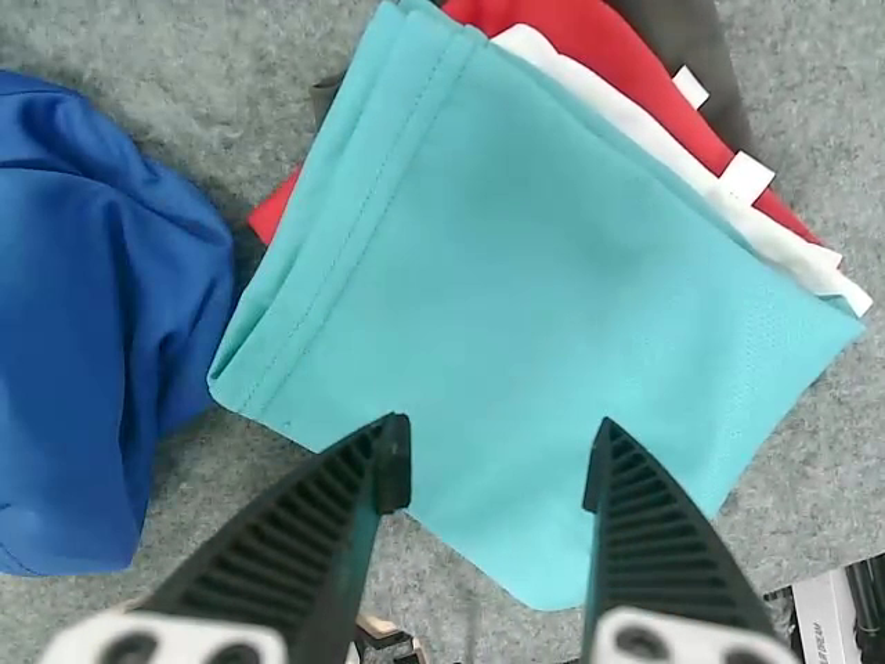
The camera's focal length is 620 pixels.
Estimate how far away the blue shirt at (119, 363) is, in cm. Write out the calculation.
Real size ~ 15.1 cm
Endpoints: (119, 129), (119, 570)
Size in pixels = 570 - 129 = 441 px
Distance from the camera = focal length * real size / size in pixels = 620 * 15.1 / 441 = 21.2 cm
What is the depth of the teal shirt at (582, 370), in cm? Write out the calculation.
Real size ~ 15.6 cm
Endpoints: (299, 185), (738, 473)
Size in pixels = sqrt((738 - 299)**2 + (473 - 185)**2) = 525 px
Distance from the camera = focal length * real size / size in pixels = 620 * 15.6 / 525 = 18.4 cm
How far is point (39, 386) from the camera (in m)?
0.174
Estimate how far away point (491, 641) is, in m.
0.285
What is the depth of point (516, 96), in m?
0.167
